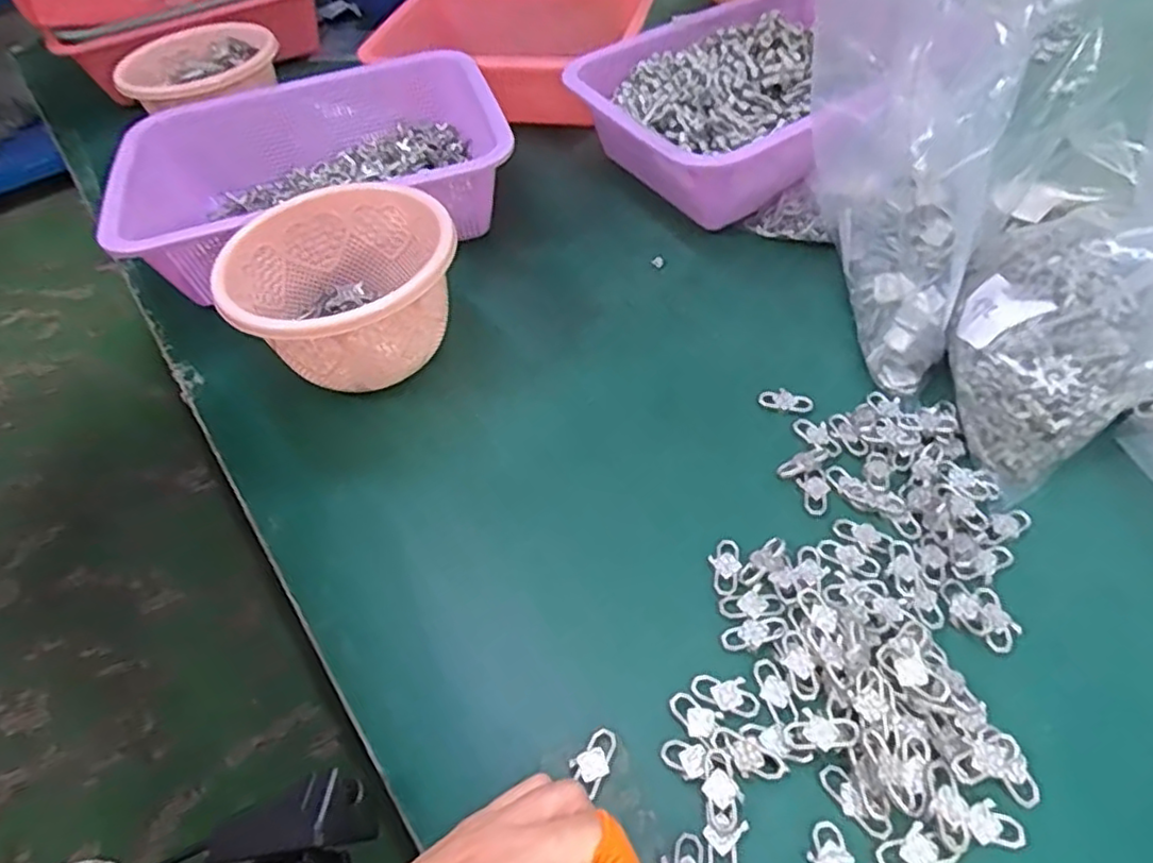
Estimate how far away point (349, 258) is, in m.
0.419
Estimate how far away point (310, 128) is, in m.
0.543
